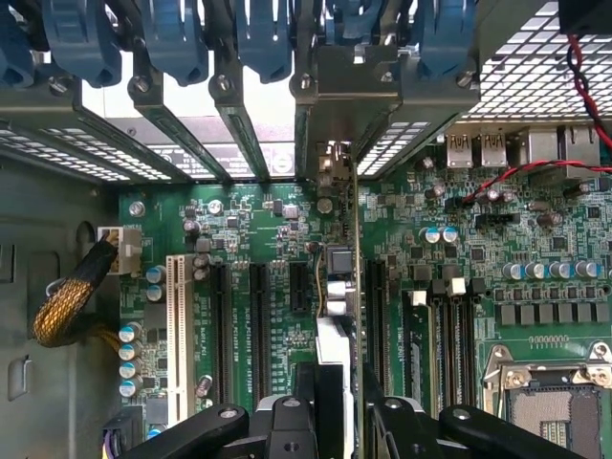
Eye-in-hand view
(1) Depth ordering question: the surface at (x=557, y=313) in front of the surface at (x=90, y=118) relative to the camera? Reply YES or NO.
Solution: NO
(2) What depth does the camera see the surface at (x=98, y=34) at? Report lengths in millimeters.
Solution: About 81mm.
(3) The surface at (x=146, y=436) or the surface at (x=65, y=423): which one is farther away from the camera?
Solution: The more distant is the surface at (x=146, y=436).
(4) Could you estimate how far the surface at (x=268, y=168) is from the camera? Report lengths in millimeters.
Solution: 181mm from the camera.
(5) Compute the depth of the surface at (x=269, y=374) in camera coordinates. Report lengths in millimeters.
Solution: 199mm or so.
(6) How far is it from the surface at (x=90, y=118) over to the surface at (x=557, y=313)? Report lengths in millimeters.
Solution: The distance is about 230mm.
